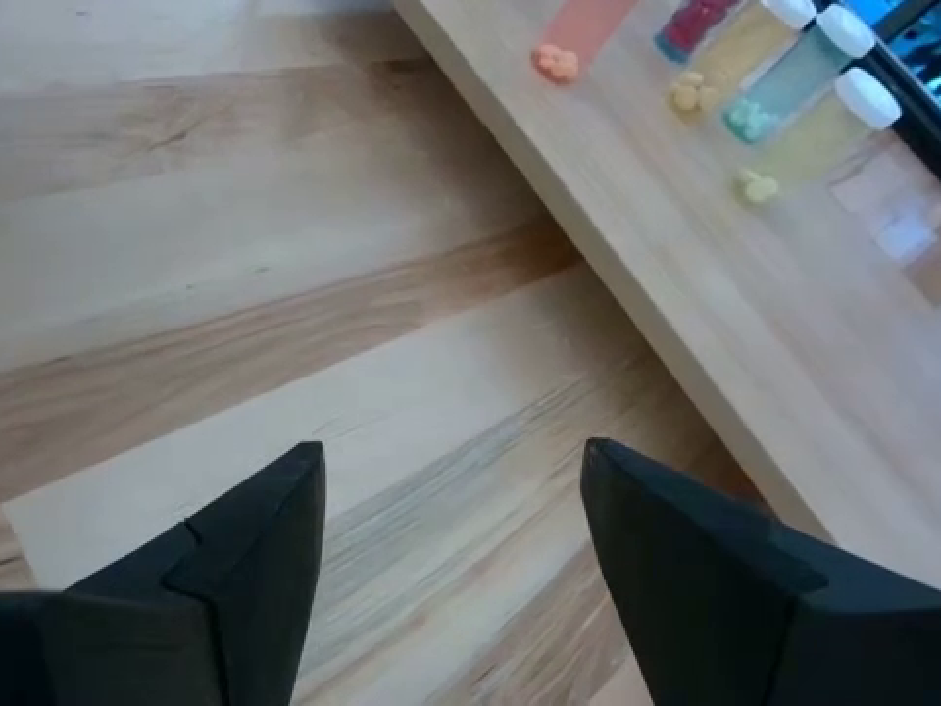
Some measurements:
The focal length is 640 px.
Does the pale yellow bottle at pixel (853,110) lie closer than 10 centimeters to the tips of the claw? Reply YES or NO.
NO.
